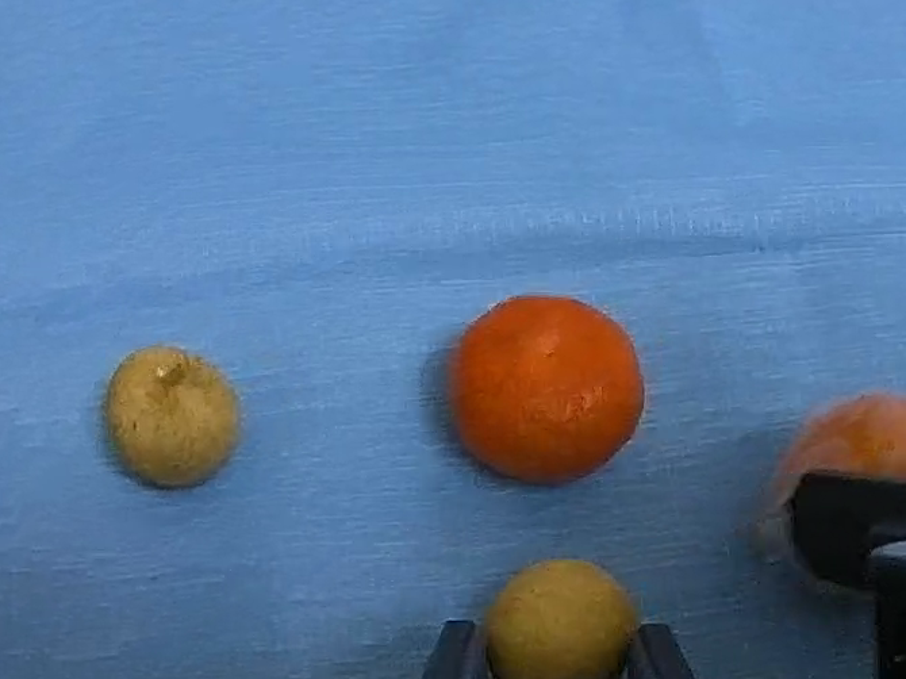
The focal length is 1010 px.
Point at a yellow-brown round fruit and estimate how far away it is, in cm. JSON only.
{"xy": [168, 406], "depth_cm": 17.6}
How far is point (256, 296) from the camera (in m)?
0.214
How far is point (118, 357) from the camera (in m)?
0.203
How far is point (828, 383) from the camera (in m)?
0.216
